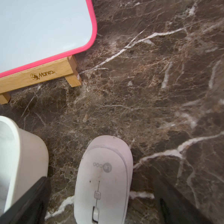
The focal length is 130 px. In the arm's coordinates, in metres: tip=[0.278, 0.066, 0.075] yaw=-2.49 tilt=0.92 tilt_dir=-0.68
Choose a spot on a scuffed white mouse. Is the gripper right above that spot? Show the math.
Scuffed white mouse: at (104, 180)
Where the gripper would land: (111, 181)
Gap right in the image ~ -0.006 m
Gap up in the image ~ 0.000 m
Image right, in the arm's axes = (cos(yaw), sin(yaw)) = (cos(-2.49), sin(-2.49)) = (-0.795, -0.606)
Image up, in the arm's axes = (-sin(yaw), cos(yaw)) = (0.606, -0.795)
Move = gap right * image right + gap up * image up = -0.006 * (-0.795, -0.606) + 0.000 * (0.606, -0.795) = (0.005, 0.004) m
New position = tip + move = (0.278, 0.066) + (0.005, 0.004) = (0.283, 0.070) m
Length of the move = sqrt(0.005**2 + 0.004**2) = 0.006 m
Lined up (within 0.02 m)? 0.006 < 0.02, so yes
